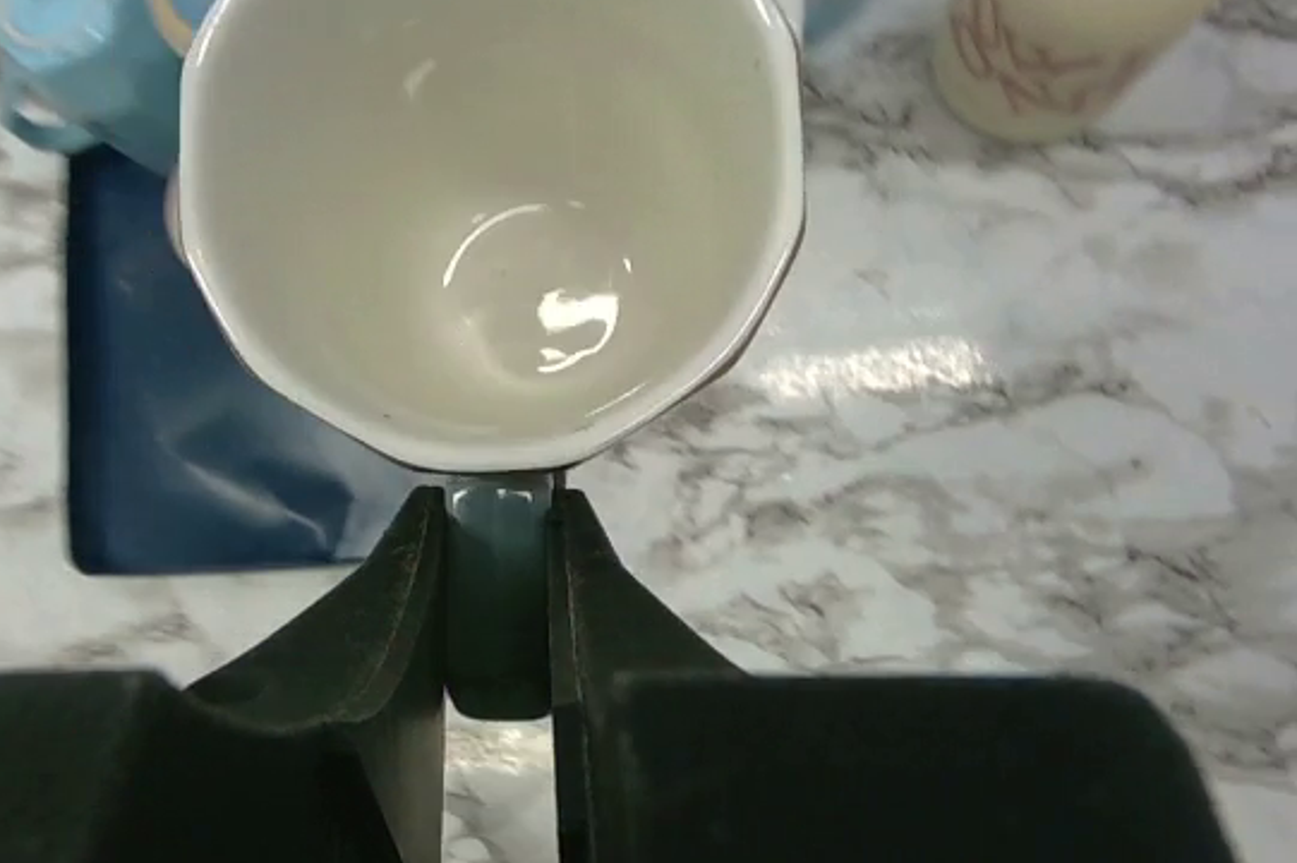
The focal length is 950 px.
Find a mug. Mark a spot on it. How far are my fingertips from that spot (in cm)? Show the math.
Where the fingertips would meet: at (504, 513), depth ≈ 14.9 cm
Mug: at (492, 192), depth ≈ 15.4 cm
Forward = object depth − fingertip depth = 15.4 − 14.9 = 0.5 cm
Right of the fingertips ≈ -0.2 cm
Down from the fingertips ≈ -5.2 cm
Straight-line distance = √(forward² + right² + down²) = √(0.5² + (-0.2)² + (-5.2)²) = 5.2 cm
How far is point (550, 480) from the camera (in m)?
0.134
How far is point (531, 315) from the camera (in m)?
0.155
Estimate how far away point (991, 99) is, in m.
0.358
